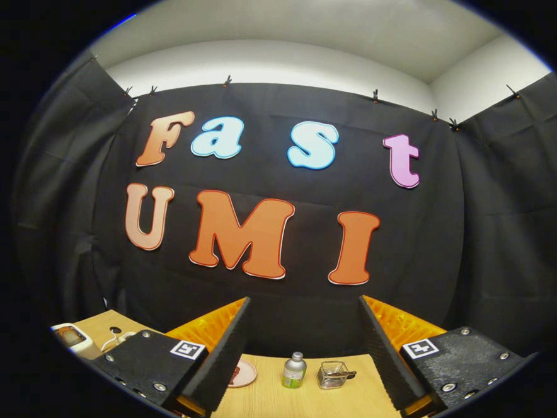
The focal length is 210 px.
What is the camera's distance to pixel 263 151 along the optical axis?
0.80 meters

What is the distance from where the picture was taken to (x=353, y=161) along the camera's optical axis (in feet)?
2.52

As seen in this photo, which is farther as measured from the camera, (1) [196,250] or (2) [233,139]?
(2) [233,139]

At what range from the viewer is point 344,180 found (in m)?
0.74

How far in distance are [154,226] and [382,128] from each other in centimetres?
113.9

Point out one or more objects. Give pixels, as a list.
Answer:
- small bottle (294, 371)
- worktop (302, 405)
- little wire basket (333, 374)
- pinkish plate (243, 374)

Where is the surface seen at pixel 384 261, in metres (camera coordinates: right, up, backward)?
(0.378, -0.219, -0.657)

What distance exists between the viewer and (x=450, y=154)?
0.74 m

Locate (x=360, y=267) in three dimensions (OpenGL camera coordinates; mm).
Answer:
(284, -235, -658)

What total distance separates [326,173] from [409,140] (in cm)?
50.0

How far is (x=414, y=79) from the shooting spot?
1736 millimetres

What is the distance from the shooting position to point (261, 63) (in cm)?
151.7

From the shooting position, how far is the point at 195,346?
6.9 cm

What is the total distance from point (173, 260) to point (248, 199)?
0.41m

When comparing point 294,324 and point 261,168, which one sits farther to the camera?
point 261,168

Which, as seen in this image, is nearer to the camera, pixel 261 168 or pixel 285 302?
pixel 285 302

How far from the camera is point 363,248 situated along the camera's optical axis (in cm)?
67.4

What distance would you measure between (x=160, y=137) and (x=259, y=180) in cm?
63.7
